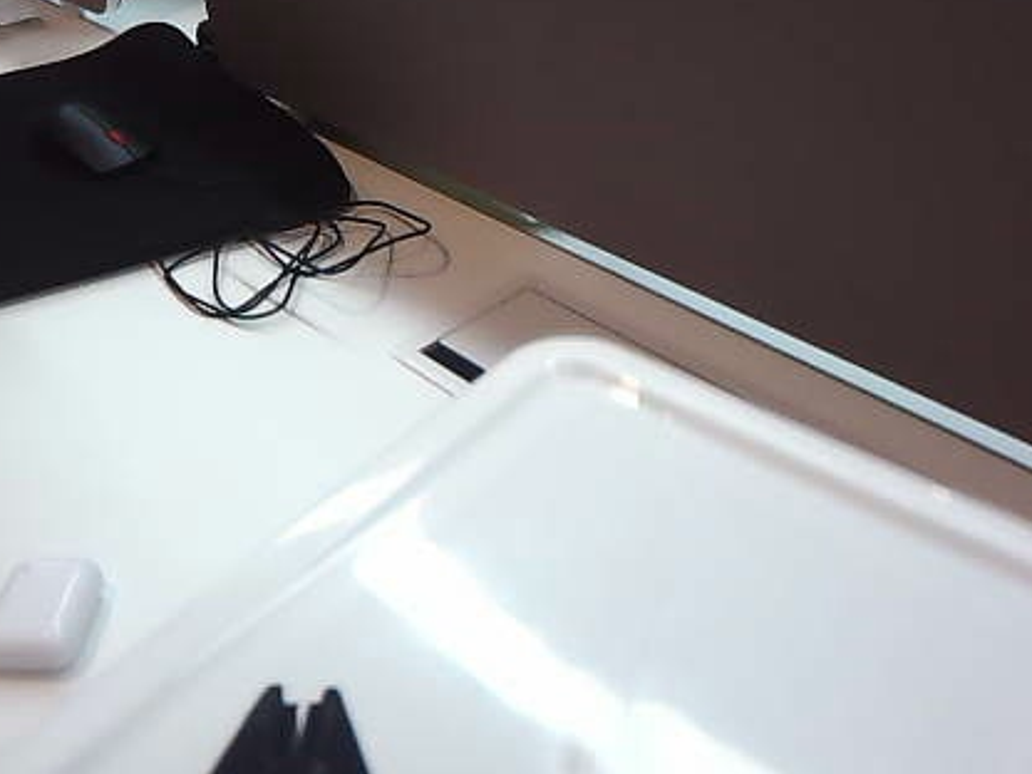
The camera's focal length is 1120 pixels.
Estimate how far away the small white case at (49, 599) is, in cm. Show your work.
True size: about 5.2 cm
Edge pixels: (20, 670), (67, 558)
Apparent size = sqrt((67 - 20)^2 + (670 - 558)^2) = 121 px
Distance from the camera = focal length * true size / apparent size = 1120 * 5.2 / 121 = 48.1 cm
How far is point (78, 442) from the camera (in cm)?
62.0
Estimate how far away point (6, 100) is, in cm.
95.9
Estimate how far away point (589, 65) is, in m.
0.65
